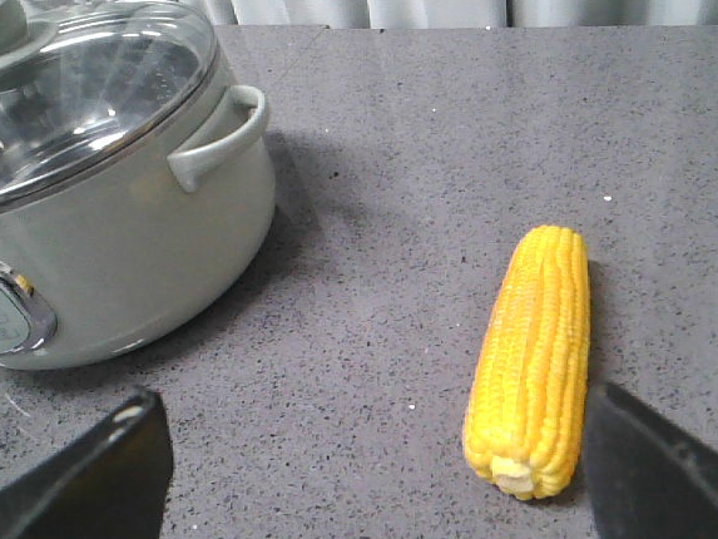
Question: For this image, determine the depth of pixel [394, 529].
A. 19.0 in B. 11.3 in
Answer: B

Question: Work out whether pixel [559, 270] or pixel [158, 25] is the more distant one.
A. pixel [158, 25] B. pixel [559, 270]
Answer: A

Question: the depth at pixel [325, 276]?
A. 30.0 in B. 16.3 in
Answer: B

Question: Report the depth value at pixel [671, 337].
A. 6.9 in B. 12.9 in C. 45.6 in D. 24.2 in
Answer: B

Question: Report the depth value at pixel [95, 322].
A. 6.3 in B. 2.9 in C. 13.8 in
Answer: C

